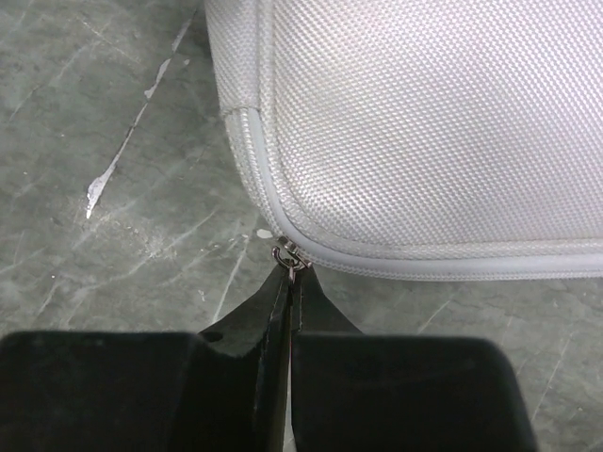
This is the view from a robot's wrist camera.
the point at [351, 290] depth estimate: 0.209 meters
range to the point at [577, 234]: 0.120 meters
the point at [258, 244] z distance from camera: 0.200 meters
distance from the point at [171, 239] to the point at [351, 290]: 0.102 meters
depth at the point at [532, 169]: 0.118 meters
